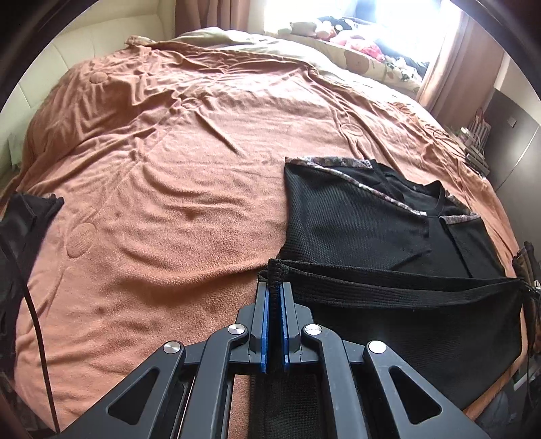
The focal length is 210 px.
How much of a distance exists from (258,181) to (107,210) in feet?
0.69

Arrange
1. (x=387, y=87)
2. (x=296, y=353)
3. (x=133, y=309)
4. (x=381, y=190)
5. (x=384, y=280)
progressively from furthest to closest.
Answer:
(x=387, y=87) → (x=381, y=190) → (x=133, y=309) → (x=384, y=280) → (x=296, y=353)

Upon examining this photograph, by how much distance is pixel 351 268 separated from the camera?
0.434 feet

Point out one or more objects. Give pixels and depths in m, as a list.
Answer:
- rust-brown fleece bed cover (169, 189): 0.239 m

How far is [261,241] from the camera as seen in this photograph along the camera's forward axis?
0.713 feet

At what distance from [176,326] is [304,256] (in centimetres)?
13.6

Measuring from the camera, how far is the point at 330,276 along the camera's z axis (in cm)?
12.9

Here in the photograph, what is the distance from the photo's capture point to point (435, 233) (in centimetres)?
26.9

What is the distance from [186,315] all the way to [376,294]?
155 mm

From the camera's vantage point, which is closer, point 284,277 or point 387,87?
point 284,277

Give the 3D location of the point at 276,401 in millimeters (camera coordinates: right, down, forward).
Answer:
(2, 94, 89)

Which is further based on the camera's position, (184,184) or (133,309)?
(184,184)

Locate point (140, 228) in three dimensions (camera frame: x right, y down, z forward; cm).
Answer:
(-14.8, -0.6, 19.9)

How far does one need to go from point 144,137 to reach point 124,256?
253 mm

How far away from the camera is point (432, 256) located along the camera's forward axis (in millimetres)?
238

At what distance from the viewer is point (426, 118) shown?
750 millimetres

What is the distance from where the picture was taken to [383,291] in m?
0.13

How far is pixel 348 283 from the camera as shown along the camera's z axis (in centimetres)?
12.7
